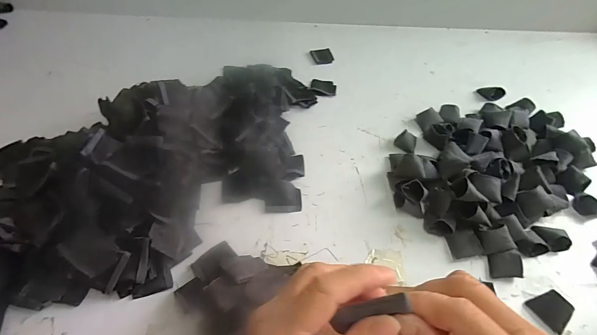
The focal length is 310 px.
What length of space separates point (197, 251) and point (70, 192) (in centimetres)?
16.9

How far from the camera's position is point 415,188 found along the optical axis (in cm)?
45.3

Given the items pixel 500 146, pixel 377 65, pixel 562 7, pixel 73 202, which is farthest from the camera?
pixel 562 7

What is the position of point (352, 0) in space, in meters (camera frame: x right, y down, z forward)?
(0.245, -0.768, 1.425)

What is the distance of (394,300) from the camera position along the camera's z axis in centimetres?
15.6

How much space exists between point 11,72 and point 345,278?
852 mm

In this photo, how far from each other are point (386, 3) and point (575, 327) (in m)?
1.38

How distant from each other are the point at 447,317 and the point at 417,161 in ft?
1.15

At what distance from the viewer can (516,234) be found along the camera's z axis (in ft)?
1.40

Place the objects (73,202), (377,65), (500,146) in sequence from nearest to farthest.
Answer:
1. (73,202)
2. (500,146)
3. (377,65)

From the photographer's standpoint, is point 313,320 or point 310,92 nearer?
point 313,320

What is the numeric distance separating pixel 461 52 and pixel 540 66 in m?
0.19

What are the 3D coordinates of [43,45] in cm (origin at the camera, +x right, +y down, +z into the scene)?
(-60.0, -28.9, 73.3)

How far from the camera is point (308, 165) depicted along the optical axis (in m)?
0.52

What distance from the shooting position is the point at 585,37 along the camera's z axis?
813mm

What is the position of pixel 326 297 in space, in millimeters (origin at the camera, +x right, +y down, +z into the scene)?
(14, 63, 151)

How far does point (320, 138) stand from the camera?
564 mm

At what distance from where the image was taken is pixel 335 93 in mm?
647

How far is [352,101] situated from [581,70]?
57.2 cm

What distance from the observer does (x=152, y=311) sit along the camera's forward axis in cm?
37.8

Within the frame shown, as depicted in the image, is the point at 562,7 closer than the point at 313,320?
No

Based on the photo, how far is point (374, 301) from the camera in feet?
0.52

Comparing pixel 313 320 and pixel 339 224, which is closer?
pixel 313 320
